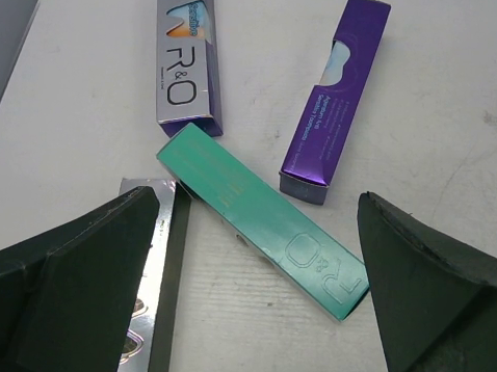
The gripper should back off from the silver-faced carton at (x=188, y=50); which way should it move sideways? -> right
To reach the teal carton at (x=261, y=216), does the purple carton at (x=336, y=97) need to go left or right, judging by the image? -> left
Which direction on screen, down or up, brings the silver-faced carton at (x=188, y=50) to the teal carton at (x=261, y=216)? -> down
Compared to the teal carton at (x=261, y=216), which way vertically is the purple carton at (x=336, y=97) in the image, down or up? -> up
